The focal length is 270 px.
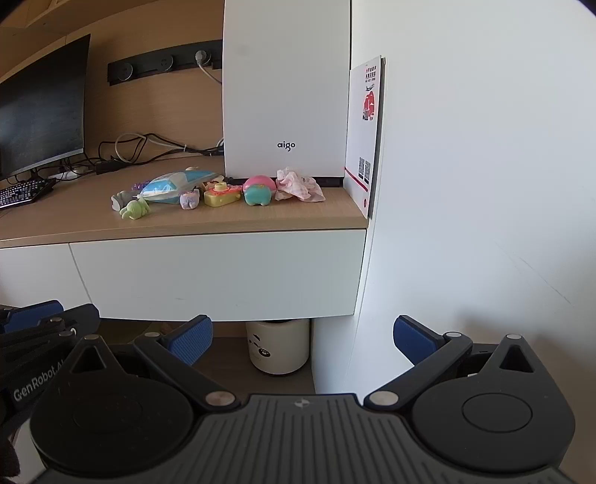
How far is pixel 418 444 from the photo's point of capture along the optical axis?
0.043 m

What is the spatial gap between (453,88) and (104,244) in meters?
0.454

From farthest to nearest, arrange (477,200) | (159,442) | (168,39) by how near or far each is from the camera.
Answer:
(168,39) → (477,200) → (159,442)

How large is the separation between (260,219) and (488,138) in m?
0.271

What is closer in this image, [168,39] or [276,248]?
[276,248]

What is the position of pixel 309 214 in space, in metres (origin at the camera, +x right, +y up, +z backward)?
(0.014, 0.056, -0.356)

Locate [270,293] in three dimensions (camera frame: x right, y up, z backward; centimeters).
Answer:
(-3.9, -4.9, -39.6)

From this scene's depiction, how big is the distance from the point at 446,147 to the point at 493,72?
73 mm

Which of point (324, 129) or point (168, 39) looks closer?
point (324, 129)

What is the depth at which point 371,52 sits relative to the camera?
27.4cm

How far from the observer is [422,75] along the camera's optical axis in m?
0.185

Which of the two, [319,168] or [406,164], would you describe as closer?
[406,164]

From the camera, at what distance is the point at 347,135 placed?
1.366 feet

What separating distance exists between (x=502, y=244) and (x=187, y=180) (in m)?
0.422

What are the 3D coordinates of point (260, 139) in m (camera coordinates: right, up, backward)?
(-0.060, 0.190, -0.427)

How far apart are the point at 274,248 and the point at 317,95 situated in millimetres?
248

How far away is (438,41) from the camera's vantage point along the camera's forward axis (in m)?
0.150

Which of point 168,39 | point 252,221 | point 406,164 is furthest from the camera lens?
point 168,39

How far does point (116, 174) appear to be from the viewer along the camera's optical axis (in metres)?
0.681

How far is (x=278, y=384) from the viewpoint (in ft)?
3.175

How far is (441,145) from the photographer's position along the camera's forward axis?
7.10 inches

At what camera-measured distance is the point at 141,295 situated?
39.9 centimetres

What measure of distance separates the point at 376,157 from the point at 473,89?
177 millimetres
